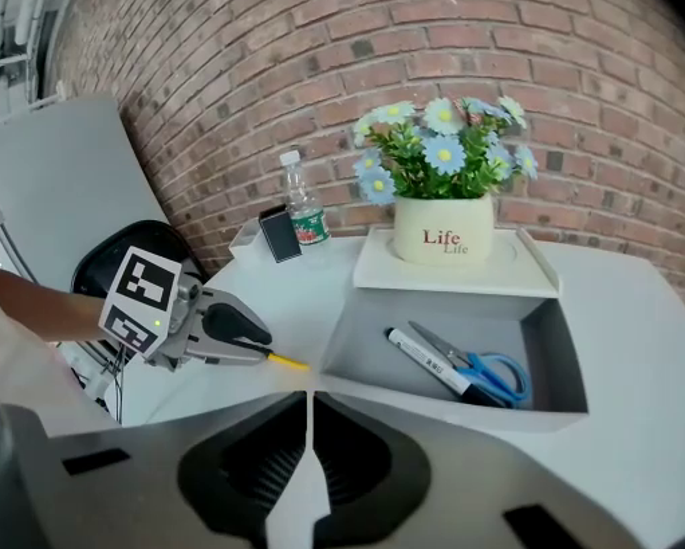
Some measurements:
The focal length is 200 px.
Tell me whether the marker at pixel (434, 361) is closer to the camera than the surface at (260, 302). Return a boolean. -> True
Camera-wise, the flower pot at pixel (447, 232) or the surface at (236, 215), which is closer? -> That's the flower pot at pixel (447, 232).
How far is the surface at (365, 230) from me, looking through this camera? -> Close to 0.527 metres.
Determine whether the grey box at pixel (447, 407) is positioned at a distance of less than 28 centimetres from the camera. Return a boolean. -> True
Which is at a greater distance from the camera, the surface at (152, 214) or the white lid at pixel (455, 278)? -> Farther: the surface at (152, 214)
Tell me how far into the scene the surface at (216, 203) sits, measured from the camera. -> The surface at (216, 203) sits about 0.598 metres away.
